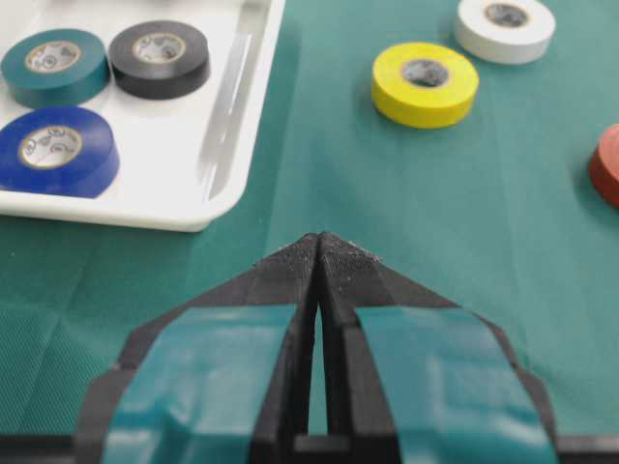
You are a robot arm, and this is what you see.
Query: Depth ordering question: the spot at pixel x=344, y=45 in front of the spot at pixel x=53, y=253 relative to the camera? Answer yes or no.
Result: No
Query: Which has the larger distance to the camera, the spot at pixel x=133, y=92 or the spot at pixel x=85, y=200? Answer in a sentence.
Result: Comparing the spot at pixel x=133, y=92 with the spot at pixel x=85, y=200, the object at greater depth is the spot at pixel x=133, y=92.
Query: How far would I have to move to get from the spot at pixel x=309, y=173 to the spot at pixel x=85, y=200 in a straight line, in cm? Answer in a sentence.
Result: The distance separating the spot at pixel x=309, y=173 and the spot at pixel x=85, y=200 is roughly 14.2 centimetres.
